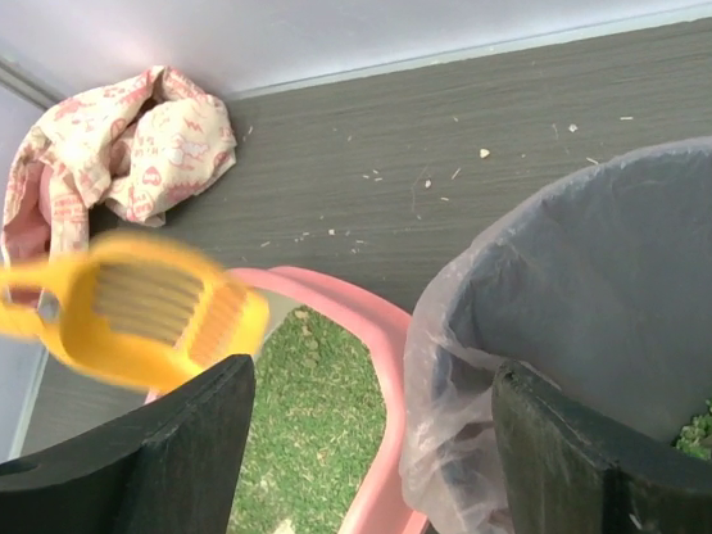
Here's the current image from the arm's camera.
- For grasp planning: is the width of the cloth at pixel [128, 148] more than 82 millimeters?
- Yep
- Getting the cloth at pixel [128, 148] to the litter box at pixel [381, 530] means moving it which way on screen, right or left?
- Right
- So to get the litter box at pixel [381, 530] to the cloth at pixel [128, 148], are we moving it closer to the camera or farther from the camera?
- Farther
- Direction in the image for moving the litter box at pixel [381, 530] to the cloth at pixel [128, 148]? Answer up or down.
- Up
